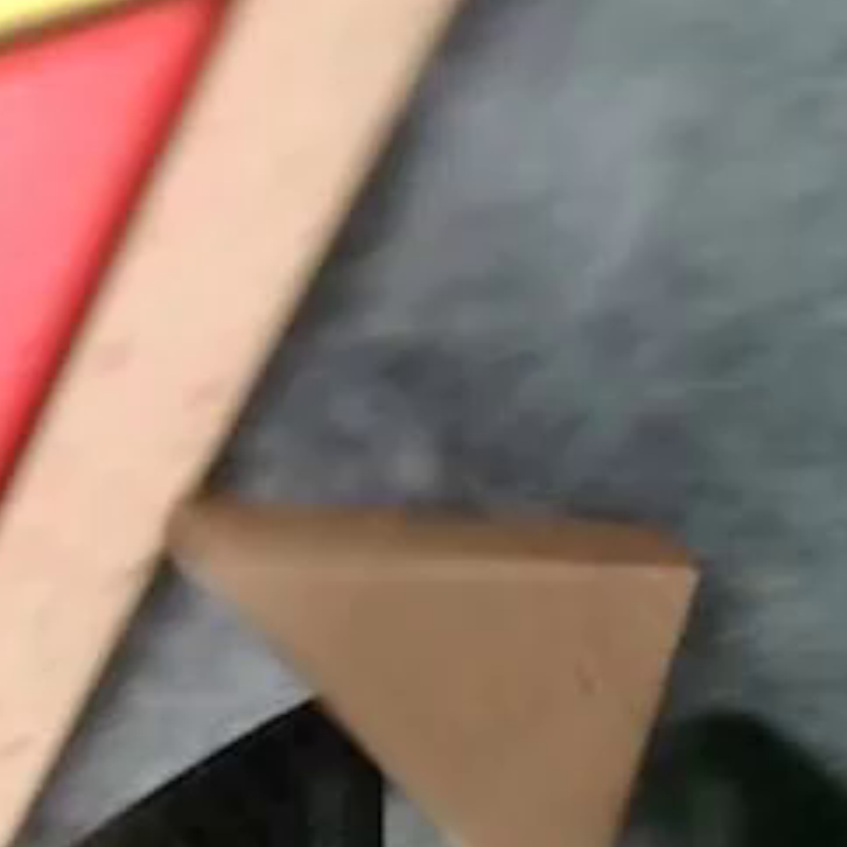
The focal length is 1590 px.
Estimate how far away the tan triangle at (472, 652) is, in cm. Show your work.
Real span ≈ 2.3 cm
Edges: (365, 751), (613, 525)
Span in the image = √((613 − 365)² + (751 − 525)²) = 336 px
Distance = focal length × real span ÷ span in the image = 1590 × 2.3 ÷ 336 = 10.9 cm
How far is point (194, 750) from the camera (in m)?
0.12
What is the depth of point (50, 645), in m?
0.11
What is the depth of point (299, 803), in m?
0.11
